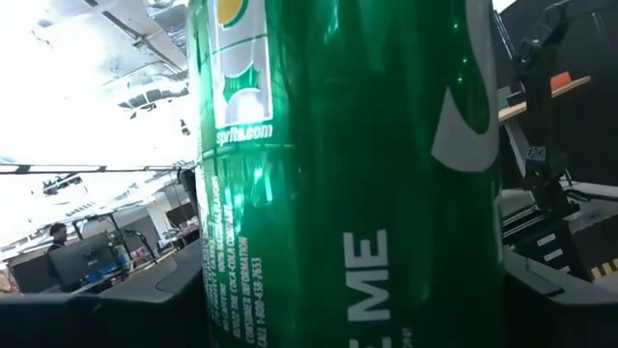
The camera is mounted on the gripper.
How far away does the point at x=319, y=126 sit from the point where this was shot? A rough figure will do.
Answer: Approx. 6 centimetres.
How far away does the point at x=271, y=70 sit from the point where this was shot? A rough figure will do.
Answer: Approx. 6 centimetres.
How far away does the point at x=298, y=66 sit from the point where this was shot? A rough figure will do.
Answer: Approx. 6 centimetres.
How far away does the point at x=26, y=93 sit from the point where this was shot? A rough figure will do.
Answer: Approx. 292 centimetres.
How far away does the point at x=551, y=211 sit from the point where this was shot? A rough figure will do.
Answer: Approx. 75 centimetres.
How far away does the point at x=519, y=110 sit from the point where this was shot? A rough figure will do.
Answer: Approx. 214 centimetres.
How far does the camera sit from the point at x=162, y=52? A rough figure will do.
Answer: Approx. 323 centimetres.
